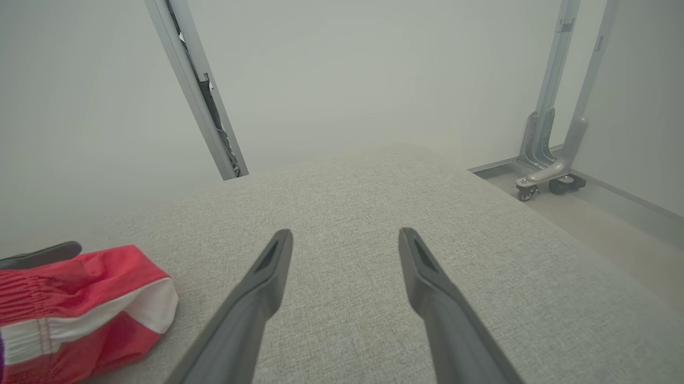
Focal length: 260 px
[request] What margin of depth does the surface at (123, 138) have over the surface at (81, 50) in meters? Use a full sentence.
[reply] The range offset of the surface at (123, 138) beyond the surface at (81, 50) is 0.102 meters.
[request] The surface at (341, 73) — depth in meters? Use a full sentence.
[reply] From where the picture was taken, the surface at (341, 73) is about 0.662 meters away.
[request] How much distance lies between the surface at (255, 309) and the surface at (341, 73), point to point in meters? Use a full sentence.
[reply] Between the surface at (255, 309) and the surface at (341, 73), the distance is 0.702 meters.
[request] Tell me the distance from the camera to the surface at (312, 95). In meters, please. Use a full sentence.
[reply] Seen from the camera, the surface at (312, 95) lies at a depth of 0.671 meters.
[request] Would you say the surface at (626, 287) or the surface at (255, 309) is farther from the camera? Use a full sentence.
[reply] From the camera's viewpoint, the farther of the surface at (626, 287) and the surface at (255, 309) is the surface at (626, 287).
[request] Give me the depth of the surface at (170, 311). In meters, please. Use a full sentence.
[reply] Measured from the camera, the surface at (170, 311) is 0.193 meters away.
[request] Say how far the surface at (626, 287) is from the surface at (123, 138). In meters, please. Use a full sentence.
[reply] The estimated distance from the surface at (123, 138) to the surface at (626, 287) is 0.859 meters.
